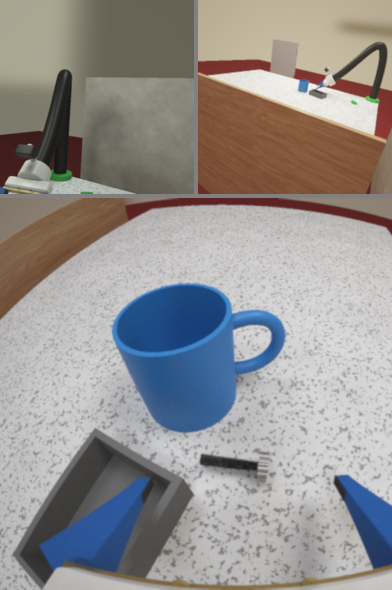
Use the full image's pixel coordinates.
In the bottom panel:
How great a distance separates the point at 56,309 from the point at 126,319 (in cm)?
25.4

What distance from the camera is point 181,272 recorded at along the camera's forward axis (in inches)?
13.45

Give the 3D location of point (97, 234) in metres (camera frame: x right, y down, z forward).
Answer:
(-0.313, -0.465, 0.651)

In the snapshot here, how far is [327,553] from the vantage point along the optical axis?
11.9 centimetres

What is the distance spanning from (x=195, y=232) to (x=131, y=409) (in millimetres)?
410

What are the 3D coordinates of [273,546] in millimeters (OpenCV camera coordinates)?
(41, 89, 129)

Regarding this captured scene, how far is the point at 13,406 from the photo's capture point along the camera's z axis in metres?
0.235

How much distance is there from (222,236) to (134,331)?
35.3 cm

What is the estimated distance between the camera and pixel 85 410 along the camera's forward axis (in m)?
0.214

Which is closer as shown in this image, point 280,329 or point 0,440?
point 280,329

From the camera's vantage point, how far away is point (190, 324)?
19.5 centimetres

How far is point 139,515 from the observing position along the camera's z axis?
151 mm

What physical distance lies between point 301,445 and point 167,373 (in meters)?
0.100

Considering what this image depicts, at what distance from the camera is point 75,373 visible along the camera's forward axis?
24.5 cm

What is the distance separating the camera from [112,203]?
2.138 ft

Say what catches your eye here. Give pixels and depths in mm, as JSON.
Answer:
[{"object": "mug", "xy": [193, 370], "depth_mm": 138}, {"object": "bolt", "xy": [239, 463], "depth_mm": 153}, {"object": "tray", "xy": [95, 488], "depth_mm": 167}]
